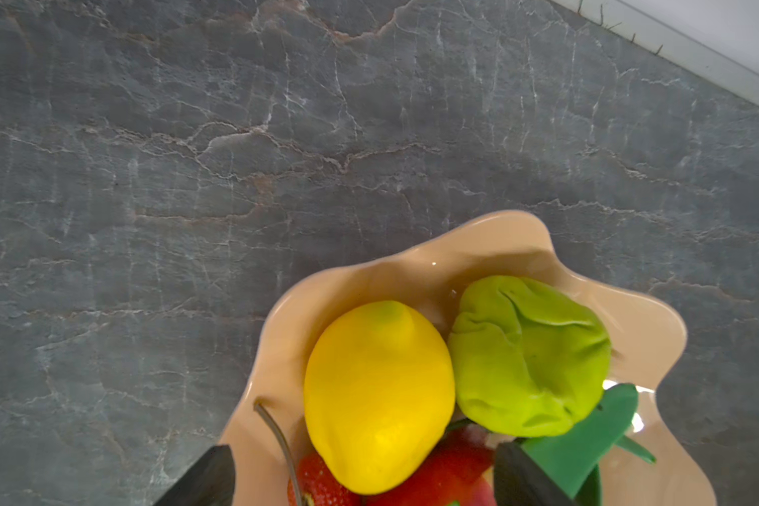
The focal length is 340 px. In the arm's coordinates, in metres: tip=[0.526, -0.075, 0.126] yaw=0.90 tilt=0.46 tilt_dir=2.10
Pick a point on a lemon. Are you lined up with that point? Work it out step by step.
Lemon: pixel (378, 394)
Where the gripper would land: (337, 415)
Gap right in the image ≈ 0.014 m
Gap up in the image ≈ 0.008 m
Image right, in the arm's axes = (cos(yaw), sin(yaw)) = (cos(0.90), sin(0.90)) = (0.622, 0.783)
Image up, in the arm's axes = (-sin(yaw), cos(yaw)) = (-0.783, 0.622)
Move = gap right × image right + gap up × image up = 0.014 × (0.622, 0.783) + 0.008 × (-0.783, 0.622) = (0.002, 0.016) m
New position = tip + move = (0.526, -0.075) + (0.002, 0.016) = (0.528, -0.059) m
Distance to move = √(0.002² + 0.016²) = 0.016 m
Lined up (within 0.02 m)? 0.016 < 0.02, so yes
